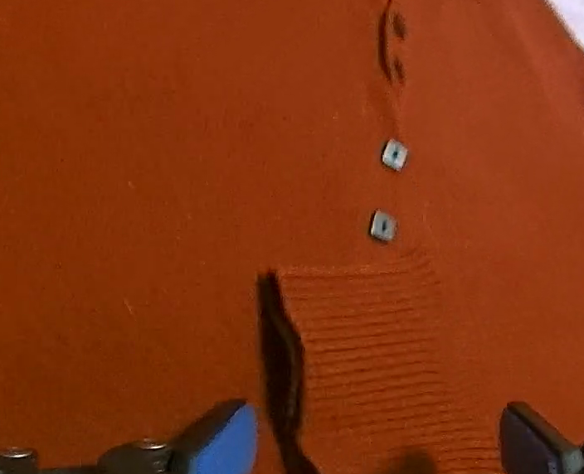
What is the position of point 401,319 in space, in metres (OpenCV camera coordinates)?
(0.033, 0.025, 0.185)

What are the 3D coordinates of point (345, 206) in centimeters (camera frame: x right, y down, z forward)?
(1.6, -0.9, 18.8)

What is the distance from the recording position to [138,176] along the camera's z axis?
5.82 inches

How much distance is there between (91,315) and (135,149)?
0.04 metres

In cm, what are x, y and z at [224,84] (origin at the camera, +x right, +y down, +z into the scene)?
(-2.0, -4.3, 17.3)

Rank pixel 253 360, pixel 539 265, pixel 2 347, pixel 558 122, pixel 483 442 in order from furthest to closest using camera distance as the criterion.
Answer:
pixel 558 122 → pixel 539 265 → pixel 483 442 → pixel 253 360 → pixel 2 347

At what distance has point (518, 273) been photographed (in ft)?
0.78

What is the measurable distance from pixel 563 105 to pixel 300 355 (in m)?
0.25

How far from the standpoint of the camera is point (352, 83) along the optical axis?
0.686ft

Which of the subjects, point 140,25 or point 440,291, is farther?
point 440,291

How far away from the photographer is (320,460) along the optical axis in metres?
0.15

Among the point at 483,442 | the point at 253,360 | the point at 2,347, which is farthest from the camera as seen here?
the point at 483,442

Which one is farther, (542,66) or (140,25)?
(542,66)

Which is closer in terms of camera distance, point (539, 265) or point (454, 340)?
point (454, 340)

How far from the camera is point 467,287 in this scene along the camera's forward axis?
0.701ft

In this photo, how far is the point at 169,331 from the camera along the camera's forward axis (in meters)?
0.14

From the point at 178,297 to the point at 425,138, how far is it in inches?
4.79

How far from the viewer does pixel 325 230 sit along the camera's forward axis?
0.18 m

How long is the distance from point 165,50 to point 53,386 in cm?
9.4

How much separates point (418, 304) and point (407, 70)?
0.308 ft

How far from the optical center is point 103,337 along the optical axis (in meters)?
0.13

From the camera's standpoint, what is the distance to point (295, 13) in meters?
0.20

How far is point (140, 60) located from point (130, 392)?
85 mm
